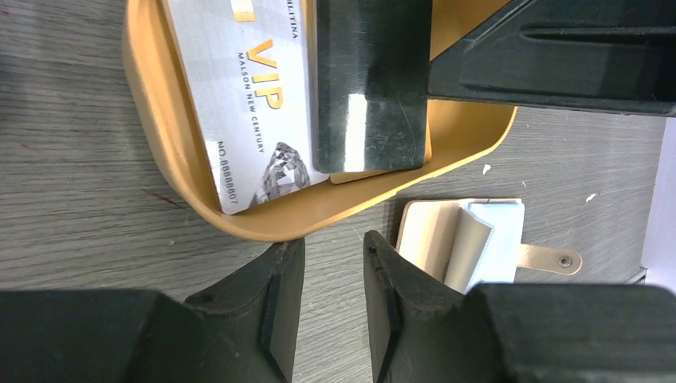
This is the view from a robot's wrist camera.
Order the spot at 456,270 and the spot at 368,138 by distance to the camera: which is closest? the spot at 368,138
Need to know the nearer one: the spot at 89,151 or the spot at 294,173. the spot at 89,151
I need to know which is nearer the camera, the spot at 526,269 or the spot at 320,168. the spot at 320,168
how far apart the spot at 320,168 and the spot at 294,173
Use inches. 0.5 inches
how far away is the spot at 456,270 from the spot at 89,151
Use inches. 7.8 inches
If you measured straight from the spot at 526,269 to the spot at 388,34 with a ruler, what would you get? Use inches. 11.2 inches
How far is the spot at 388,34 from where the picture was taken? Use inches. 5.6 inches
